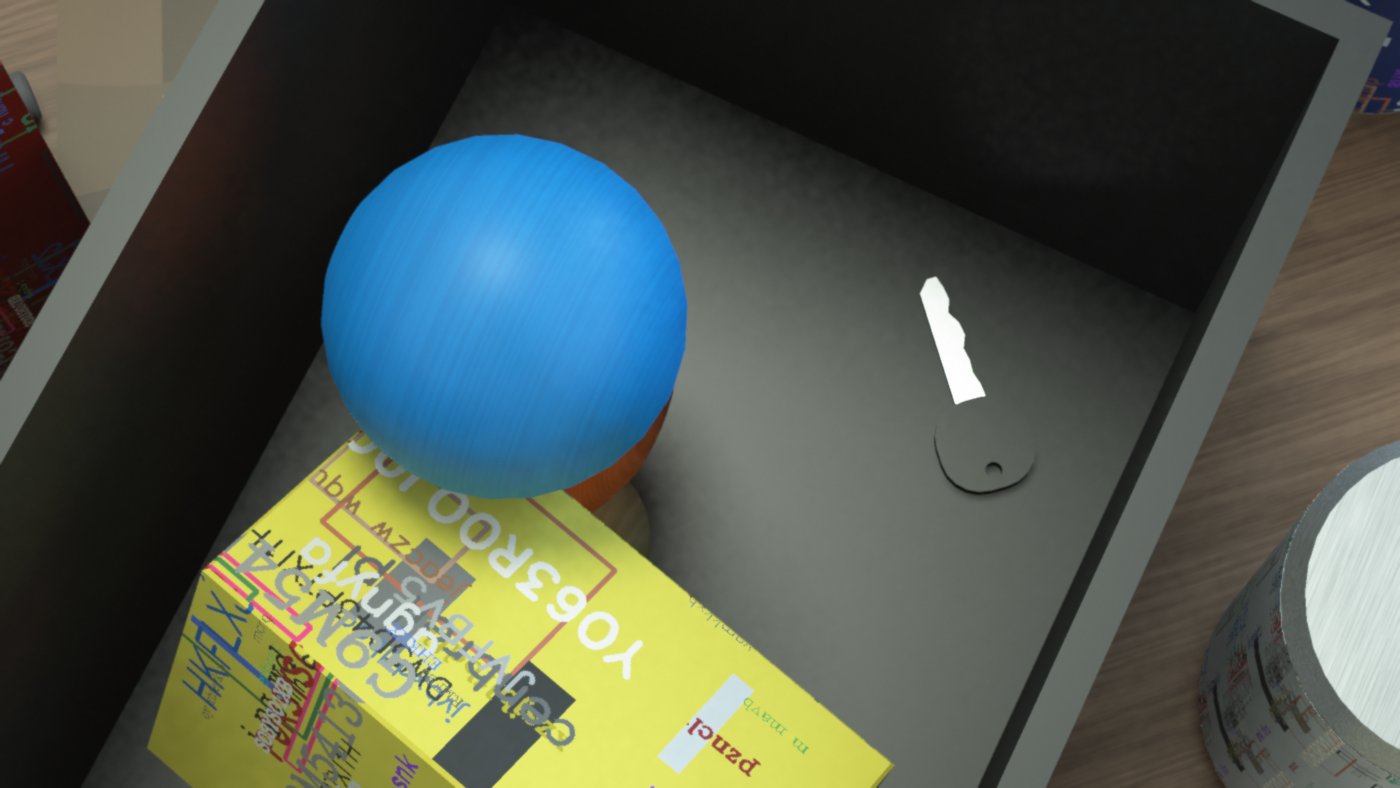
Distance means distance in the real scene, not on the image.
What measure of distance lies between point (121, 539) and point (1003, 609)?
0.21 meters

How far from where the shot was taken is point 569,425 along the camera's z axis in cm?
54.8

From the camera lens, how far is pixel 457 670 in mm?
567

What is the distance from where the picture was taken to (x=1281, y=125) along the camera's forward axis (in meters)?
0.61

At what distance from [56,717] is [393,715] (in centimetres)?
12.4

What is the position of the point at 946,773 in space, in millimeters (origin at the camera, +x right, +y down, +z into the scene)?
(57, 87, 698)

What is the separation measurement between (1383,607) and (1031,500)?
13.0 cm

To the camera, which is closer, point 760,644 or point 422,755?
point 422,755

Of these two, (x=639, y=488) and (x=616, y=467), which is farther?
(x=639, y=488)

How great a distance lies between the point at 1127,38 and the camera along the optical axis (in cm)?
61.1

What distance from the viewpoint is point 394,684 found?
562mm

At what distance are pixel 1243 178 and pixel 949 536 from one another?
119 mm

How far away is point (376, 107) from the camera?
0.68 metres

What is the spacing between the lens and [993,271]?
0.73 m

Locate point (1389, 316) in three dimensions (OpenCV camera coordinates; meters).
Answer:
(0.167, -0.019, 0.734)

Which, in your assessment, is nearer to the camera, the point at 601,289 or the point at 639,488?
the point at 601,289

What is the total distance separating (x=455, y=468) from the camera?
554 mm
